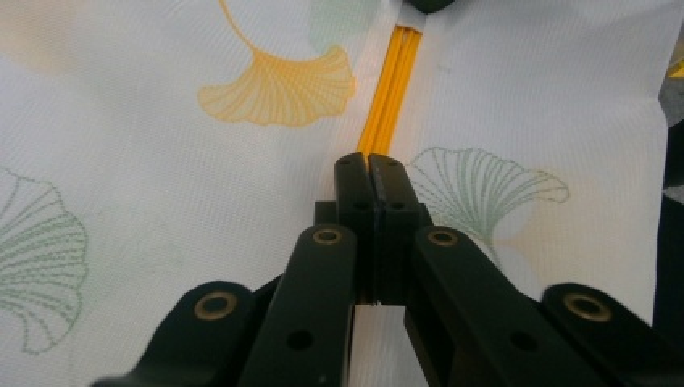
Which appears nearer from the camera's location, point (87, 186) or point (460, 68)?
point (87, 186)

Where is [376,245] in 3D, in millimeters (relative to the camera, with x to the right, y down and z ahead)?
(8, 12, 81)

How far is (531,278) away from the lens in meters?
0.110

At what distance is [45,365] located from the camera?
9.0 centimetres

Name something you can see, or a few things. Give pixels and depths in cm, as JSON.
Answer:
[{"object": "strip", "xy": [391, 89], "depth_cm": 12.3}]

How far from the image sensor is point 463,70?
12.9 cm

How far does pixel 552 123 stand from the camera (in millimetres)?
122

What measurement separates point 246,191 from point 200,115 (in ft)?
0.096

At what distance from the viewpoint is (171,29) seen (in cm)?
11.9

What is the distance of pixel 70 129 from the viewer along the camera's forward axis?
106 mm

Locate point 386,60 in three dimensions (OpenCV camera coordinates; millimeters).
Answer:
(16, -48, 126)

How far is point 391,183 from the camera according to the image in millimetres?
87

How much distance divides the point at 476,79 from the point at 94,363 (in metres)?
0.148

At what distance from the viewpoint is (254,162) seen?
0.360 feet

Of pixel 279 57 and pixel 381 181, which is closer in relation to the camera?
pixel 381 181

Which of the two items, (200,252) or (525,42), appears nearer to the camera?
(200,252)

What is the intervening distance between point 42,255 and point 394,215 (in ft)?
0.319

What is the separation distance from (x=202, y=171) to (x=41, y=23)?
0.076 meters
